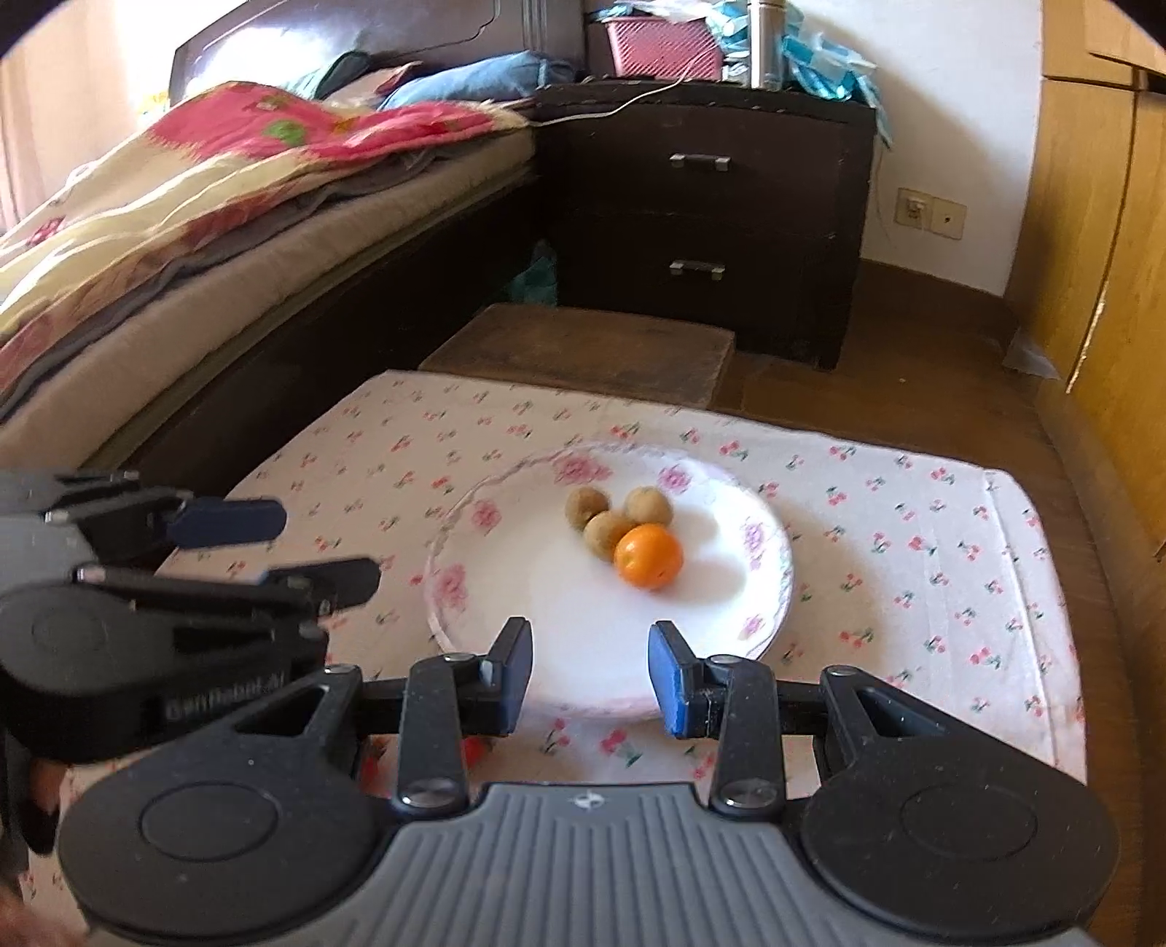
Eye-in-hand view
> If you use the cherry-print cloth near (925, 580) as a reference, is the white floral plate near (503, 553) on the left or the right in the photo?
Left
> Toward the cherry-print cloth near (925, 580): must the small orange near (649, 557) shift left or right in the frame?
Right
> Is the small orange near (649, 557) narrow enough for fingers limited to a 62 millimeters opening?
Yes
